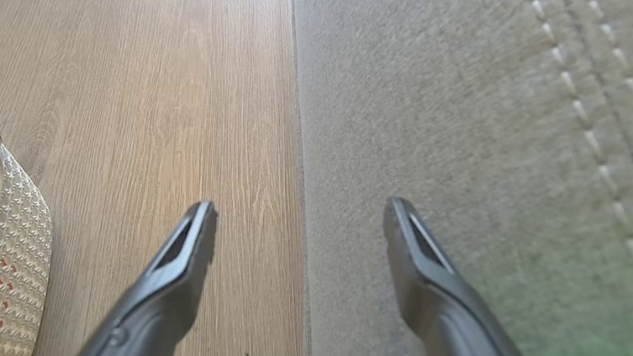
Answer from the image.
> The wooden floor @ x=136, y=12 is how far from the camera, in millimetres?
494 millimetres
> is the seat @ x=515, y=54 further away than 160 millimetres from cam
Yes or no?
no
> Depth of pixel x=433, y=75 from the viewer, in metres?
0.128 metres
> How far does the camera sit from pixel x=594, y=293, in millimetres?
83 millimetres
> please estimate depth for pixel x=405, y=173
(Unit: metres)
0.137 metres
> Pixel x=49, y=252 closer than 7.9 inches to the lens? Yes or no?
no
